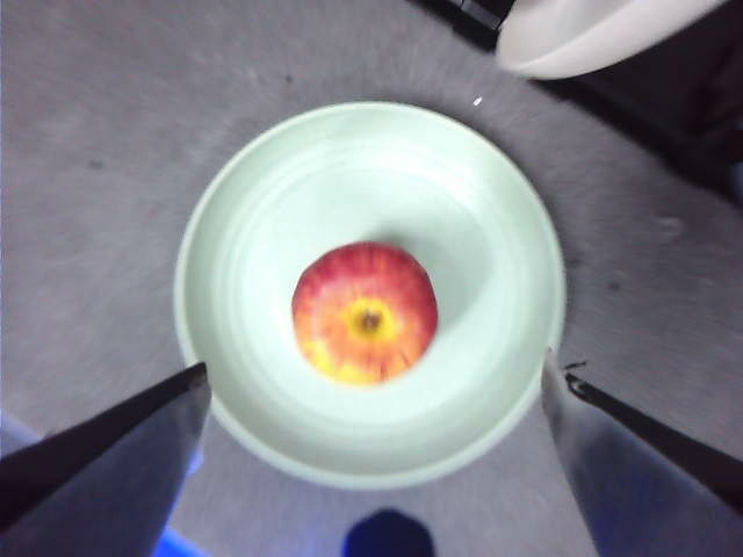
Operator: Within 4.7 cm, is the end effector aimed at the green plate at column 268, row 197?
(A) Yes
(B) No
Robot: B
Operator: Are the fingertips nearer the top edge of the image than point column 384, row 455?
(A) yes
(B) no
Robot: A
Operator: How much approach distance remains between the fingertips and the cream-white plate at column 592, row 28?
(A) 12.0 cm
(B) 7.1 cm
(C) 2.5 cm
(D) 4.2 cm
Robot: B
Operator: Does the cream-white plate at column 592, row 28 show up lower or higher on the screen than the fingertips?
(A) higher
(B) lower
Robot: A
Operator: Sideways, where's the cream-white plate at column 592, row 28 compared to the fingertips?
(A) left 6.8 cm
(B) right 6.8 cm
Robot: B
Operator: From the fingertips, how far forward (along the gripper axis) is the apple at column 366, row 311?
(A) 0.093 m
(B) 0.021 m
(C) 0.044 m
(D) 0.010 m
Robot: A
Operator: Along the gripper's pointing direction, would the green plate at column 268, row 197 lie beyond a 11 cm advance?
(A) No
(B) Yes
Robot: B
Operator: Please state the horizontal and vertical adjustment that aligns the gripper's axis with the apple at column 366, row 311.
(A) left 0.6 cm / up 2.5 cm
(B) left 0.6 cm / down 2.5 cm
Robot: B
